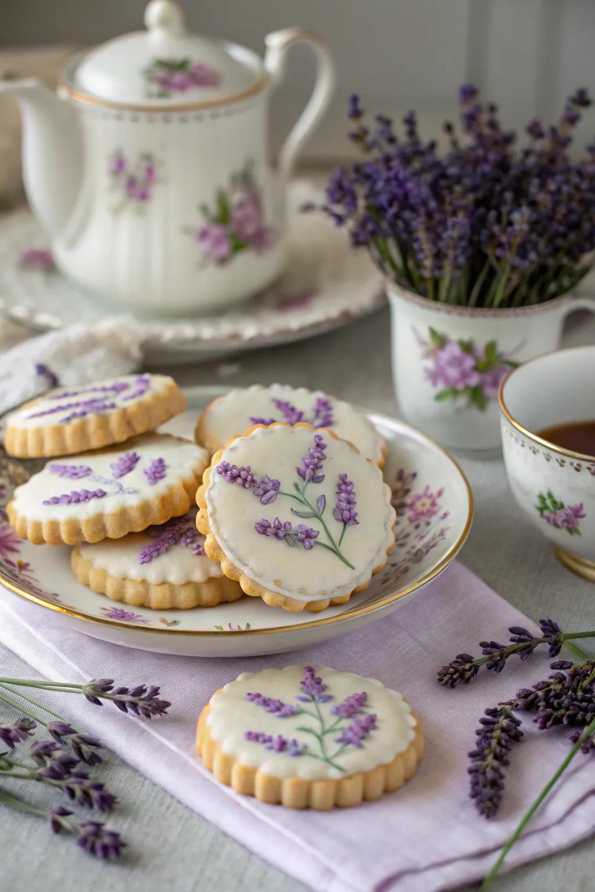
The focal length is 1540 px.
So how far away from us is the round cookie at (308, 737) in this picture?
A: 463 millimeters
B: 210 millimeters
C: 312 millimeters

A

the depth at the scalloped edge cookie at (305, 787)?
A: 907 millimeters
B: 455 millimeters
C: 1810 millimeters
D: 3613 millimeters

B

How far apart, point to point, are the scalloped edge cookie at (305, 787) and the teapot handle at (318, 92)?
A: 229 millimeters
B: 391 millimeters
C: 135 millimeters

B

Please determine whether the teapot handle is closer to the camera than the spot at pixel (426, 314).
A: Yes
B: No

B

Estimate the camera's range to the spot at pixel (67, 439).
A: 548 millimeters
B: 303 millimeters

A

